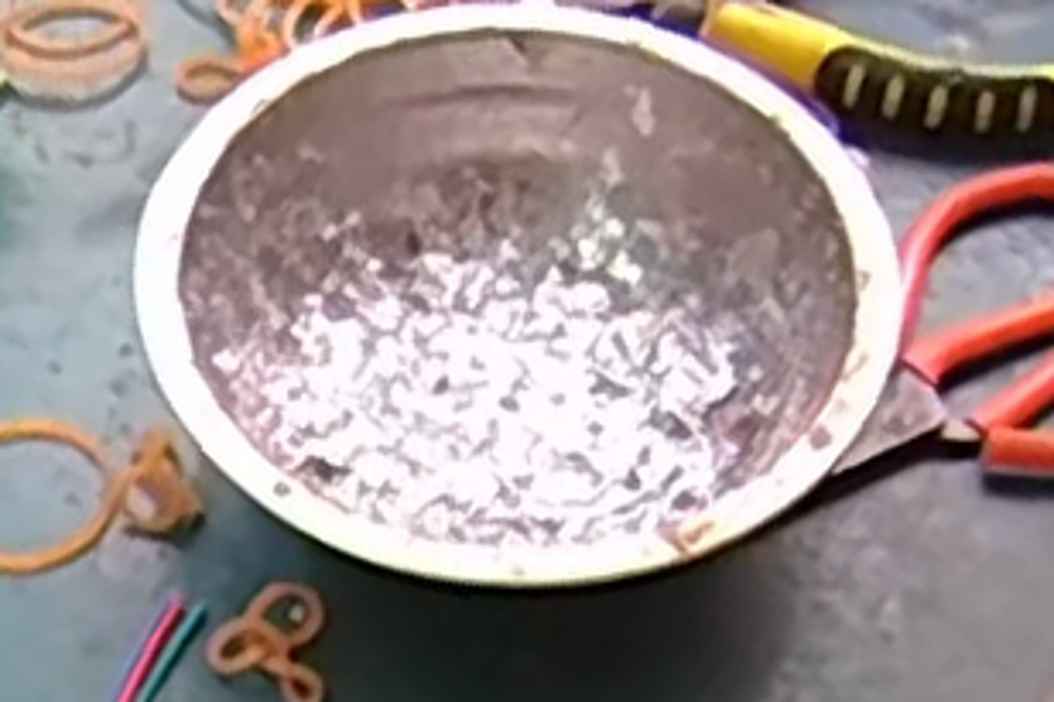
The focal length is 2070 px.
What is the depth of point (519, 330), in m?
0.35
